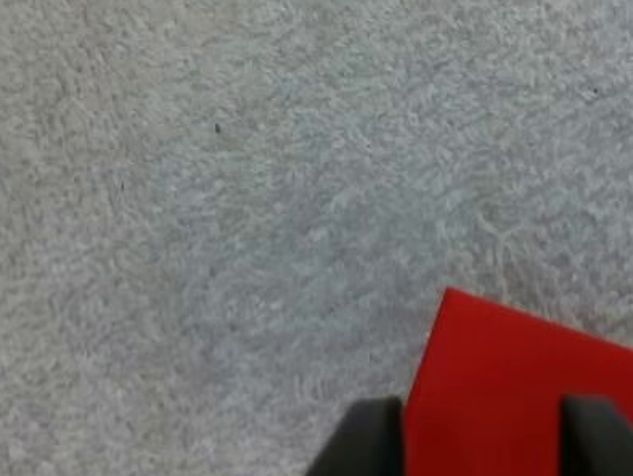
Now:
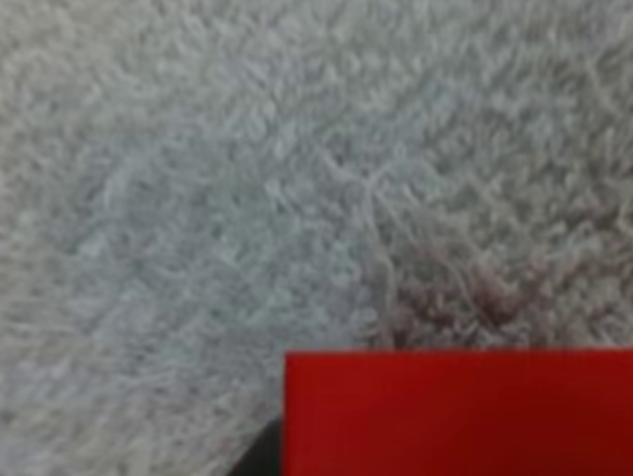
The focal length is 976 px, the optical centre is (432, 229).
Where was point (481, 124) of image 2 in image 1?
[578, 219]
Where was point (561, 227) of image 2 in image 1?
[615, 294]
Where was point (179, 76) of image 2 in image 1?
[397, 145]
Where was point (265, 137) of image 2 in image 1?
[442, 194]
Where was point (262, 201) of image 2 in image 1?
[432, 233]
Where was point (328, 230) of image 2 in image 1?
[469, 260]
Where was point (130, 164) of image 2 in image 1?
[352, 190]
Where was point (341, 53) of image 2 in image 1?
[500, 156]
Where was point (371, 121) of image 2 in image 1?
[511, 200]
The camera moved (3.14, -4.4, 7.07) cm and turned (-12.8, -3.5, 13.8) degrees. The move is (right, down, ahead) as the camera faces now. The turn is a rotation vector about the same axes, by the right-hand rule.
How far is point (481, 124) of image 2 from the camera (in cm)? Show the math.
Same point in image 1: (578, 219)
Lens distortion: small
With the camera's turn undone = (578, 219) rotated by (12.8, 3.5, -13.8) degrees = (611, -47)
Disparity in y = -47 - 124 = -171 px
Pixels from centre = -47 - 229 = -276 px
Depth = (focal length * move down - pixels from centre * move ahead) / disparity = (976 * (-4.4) - (-276) * 7.07) / (-171) = (-4294.4 - (-1951.32)) / (-171) = -2343.08 / (-171) = 13.7 cm
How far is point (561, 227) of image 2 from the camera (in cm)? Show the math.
Same point in image 1: (615, 294)
Lens distortion: small
With the camera's turn undone = (615, 294) rotated by (12.8, 3.5, -13.8) degrees = (664, 21)
Disparity in y = 21 - 227 = -206 px
Pixels from centre = 21 - 229 = -208 px
Depth = (focal length * move down - pixels from centre * move ahead) / disparity = (976 * (-4.4) - (-208) * 7.07) / (-206) = (-4294.4 - (-1470.56)) / (-206) = -2823.84 / (-206) = 13.7 cm
